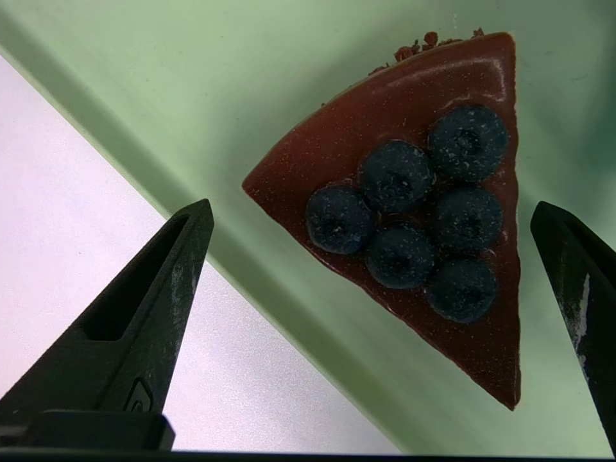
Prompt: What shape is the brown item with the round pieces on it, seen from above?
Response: A triangular wedge

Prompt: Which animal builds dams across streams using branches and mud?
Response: The beaver

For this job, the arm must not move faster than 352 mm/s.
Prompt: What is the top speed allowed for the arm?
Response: The arm may move at up to 352 mm/s.

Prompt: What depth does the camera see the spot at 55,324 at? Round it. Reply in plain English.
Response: I'd estimate 0.19 m.

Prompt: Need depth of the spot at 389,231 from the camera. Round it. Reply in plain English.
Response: Depth: 0.09 m.

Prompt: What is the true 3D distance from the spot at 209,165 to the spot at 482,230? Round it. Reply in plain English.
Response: Best guess: 0.10 m.

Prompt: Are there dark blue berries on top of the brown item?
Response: Yes, there are.

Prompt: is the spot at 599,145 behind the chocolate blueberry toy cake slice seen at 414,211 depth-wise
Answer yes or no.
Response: yes

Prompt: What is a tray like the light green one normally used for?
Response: Holding or carrying things

